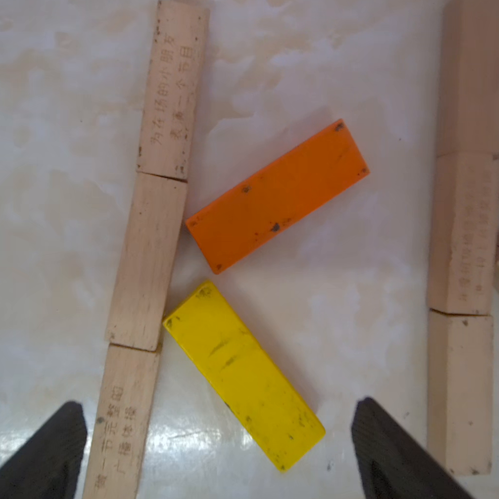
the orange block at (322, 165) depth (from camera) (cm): 15.9
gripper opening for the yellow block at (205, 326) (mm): 29
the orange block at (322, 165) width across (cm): 2.8
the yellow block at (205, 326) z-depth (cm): 15.6
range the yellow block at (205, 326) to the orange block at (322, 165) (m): 0.091
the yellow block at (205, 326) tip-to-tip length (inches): 3.6
